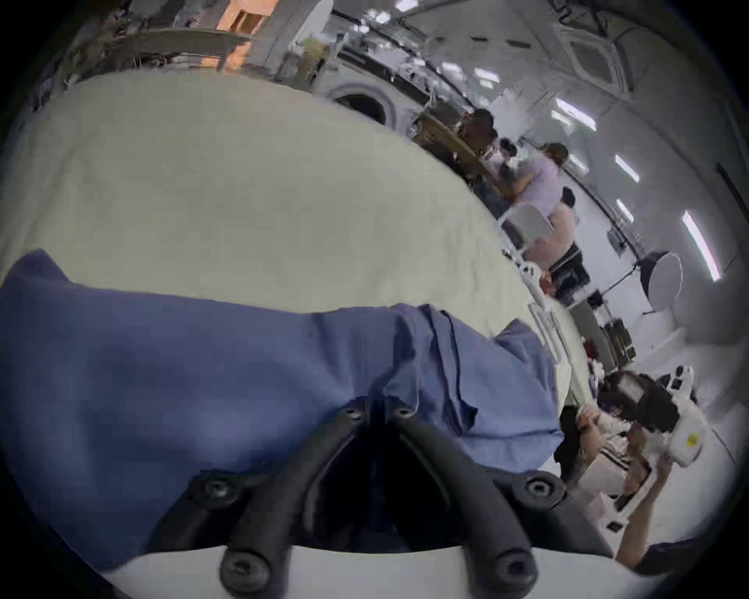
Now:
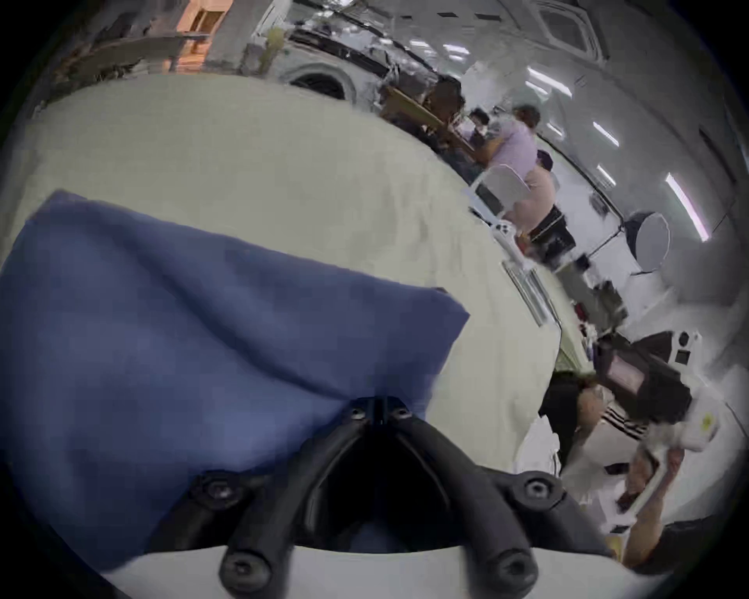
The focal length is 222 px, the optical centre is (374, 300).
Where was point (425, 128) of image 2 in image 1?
[455, 155]
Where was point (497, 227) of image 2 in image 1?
[525, 269]
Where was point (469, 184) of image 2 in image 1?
[496, 218]
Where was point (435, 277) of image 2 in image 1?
[486, 322]
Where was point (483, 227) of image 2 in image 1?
[513, 269]
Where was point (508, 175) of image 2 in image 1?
[534, 212]
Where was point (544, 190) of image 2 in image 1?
[565, 228]
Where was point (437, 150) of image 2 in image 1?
[468, 181]
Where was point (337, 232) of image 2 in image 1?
[425, 281]
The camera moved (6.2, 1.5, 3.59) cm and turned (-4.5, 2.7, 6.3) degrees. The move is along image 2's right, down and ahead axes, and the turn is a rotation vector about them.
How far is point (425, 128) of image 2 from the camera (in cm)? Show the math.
In image 1: (455, 155)
Lens distortion: too large to triangulate
Estimated depth ≈ 160.0 cm
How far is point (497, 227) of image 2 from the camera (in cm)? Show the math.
In image 1: (525, 269)
Lens distortion: too large to triangulate
Estimated depth ≈ 49.9 cm
